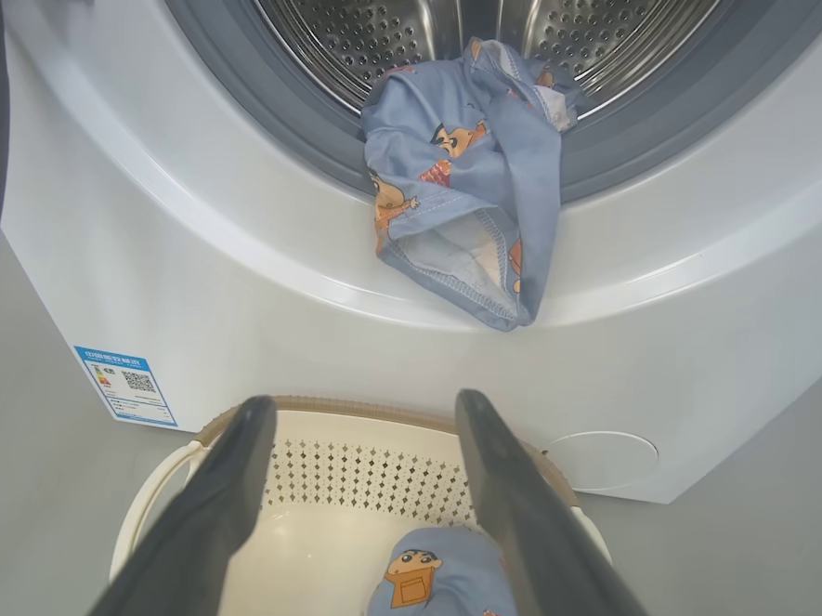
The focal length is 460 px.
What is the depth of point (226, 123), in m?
0.27
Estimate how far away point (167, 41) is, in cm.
24.6
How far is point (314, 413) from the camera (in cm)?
38.9
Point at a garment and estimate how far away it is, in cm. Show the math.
Position in the image: (467, 117)
Opposite edges: (433, 291), (488, 40)
Span in pixels = √((488 - 433)² + (291 - 40)²) = 257 px
True span ≈ 16.3 cm
Distance from the camera = focal length · true span / span in pixels = 460 · 16.3 / 257 = 29.2 cm
